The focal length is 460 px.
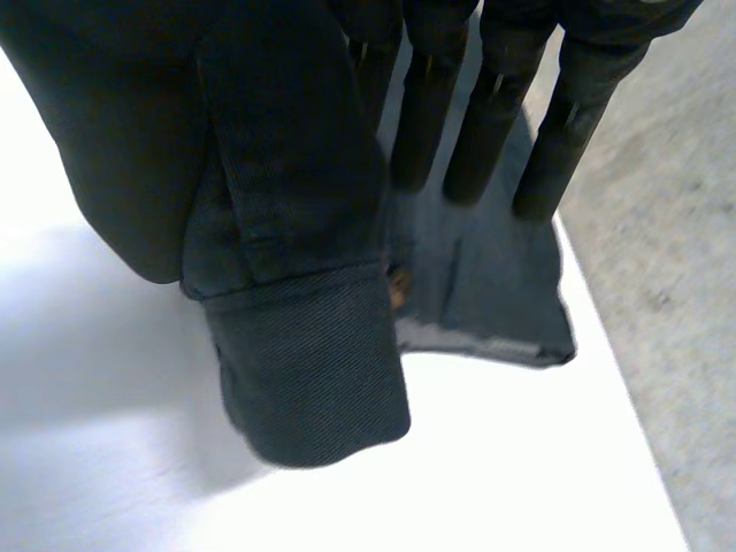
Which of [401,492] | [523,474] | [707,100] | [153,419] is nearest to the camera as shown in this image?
[153,419]

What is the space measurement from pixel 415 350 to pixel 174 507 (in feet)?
0.514

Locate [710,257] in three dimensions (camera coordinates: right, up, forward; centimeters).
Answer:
(38.4, 1.7, 49.8)

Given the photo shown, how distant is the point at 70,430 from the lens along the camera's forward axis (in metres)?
0.133

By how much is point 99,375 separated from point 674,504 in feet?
1.993

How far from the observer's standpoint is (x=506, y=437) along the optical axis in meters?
0.298

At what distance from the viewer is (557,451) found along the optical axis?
34.4 cm

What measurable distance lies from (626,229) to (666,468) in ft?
0.924

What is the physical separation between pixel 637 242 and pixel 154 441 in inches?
22.66

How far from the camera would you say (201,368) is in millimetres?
166

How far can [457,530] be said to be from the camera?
0.231m

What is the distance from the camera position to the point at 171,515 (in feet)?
0.470

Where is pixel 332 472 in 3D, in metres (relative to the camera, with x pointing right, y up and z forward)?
(-0.013, -0.085, 0.191)

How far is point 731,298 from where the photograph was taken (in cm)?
48.1

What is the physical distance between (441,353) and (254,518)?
155 millimetres

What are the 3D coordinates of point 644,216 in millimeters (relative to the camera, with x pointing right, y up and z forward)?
(340, 67, 545)

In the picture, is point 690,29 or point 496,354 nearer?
point 496,354

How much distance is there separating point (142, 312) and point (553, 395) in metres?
0.336

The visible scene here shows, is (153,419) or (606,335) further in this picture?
(606,335)

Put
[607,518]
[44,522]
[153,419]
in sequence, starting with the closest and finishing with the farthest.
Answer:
[44,522] → [153,419] → [607,518]

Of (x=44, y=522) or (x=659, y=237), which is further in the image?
(x=659, y=237)

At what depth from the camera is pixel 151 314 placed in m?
0.161

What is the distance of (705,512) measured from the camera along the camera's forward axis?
48.4 cm
